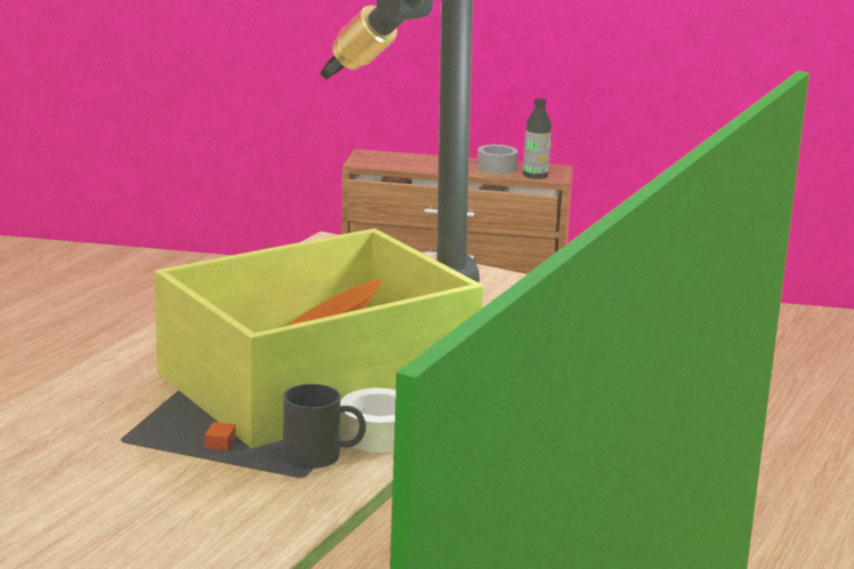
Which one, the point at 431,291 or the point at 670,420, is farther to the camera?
the point at 431,291

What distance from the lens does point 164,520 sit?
6.817ft

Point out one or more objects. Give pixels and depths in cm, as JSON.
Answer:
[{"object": "block", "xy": [220, 436], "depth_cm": 225.9}]

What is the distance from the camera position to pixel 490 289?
9.486ft

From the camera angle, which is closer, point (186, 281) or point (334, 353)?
point (334, 353)

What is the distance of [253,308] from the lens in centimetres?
255.3

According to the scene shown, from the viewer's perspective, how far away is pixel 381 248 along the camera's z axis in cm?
263.0

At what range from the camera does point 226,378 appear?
230.0 centimetres

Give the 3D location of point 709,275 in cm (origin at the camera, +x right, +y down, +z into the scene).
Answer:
(40.5, -1.3, 230.6)

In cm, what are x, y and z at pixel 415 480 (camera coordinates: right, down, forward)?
(-1.0, 18.3, 149.6)

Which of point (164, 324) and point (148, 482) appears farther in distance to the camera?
point (164, 324)

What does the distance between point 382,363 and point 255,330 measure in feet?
0.970

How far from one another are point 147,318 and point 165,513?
107.49 inches

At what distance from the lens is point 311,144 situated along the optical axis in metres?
5.127

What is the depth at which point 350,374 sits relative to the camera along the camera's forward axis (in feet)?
7.665

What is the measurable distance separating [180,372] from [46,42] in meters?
2.976

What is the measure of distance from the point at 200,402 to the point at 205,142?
2886mm

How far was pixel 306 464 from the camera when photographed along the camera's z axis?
2.221 meters
